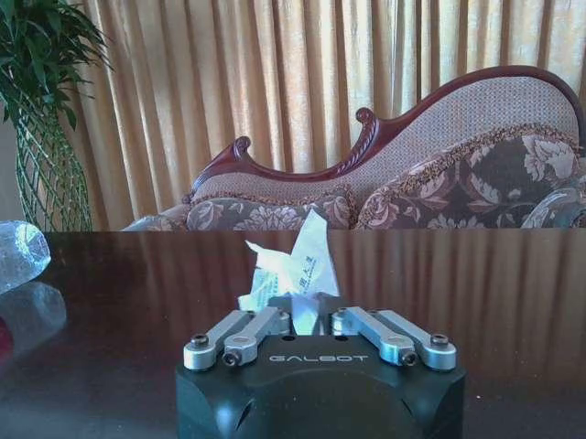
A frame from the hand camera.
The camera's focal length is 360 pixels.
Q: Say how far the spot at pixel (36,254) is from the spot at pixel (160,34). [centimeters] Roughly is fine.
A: ~222 cm
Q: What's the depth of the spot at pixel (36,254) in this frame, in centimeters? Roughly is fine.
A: Looks like 34 cm.
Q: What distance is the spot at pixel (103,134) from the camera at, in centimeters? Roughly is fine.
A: Maybe 242 cm.
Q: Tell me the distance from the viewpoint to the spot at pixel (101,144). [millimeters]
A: It's about 2432 mm away.
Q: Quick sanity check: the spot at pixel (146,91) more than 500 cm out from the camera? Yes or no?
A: No.
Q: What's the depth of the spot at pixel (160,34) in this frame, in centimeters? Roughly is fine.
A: It's about 215 cm away.
